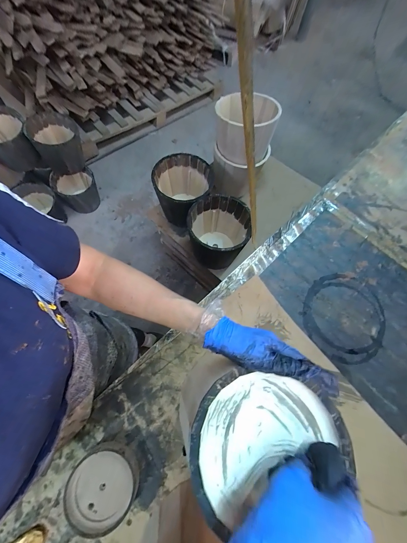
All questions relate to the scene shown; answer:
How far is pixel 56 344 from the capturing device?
0.192m

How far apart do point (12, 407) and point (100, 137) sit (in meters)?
1.622

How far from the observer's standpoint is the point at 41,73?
3.954ft

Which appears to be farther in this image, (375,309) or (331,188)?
(331,188)

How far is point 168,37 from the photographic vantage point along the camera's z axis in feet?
4.535

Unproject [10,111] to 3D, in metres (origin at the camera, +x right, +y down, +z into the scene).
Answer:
(-0.919, -0.762, 1.021)

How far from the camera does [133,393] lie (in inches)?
16.58

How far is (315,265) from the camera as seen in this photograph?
52.1 cm

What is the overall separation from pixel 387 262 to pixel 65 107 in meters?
1.718

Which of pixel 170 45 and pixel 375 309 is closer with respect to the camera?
pixel 375 309

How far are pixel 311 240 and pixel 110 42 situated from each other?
65.60 inches

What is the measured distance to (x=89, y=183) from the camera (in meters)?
1.265

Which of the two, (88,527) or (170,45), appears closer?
(88,527)

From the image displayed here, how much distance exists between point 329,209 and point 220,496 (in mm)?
630

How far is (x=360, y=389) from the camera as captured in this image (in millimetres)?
433

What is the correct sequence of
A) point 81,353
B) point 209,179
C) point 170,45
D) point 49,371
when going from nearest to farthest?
point 49,371, point 81,353, point 209,179, point 170,45

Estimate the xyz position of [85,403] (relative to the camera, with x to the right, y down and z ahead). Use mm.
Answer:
(-175, 196, 319)

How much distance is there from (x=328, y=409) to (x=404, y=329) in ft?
1.228

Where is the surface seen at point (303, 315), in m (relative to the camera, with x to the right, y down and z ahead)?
(0.225, 0.099, 0.483)

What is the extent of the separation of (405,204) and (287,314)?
0.467 m

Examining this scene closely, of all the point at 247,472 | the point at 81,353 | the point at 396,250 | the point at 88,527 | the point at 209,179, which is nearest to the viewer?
the point at 247,472

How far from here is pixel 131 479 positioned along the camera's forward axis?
1.165 feet

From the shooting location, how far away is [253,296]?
474mm
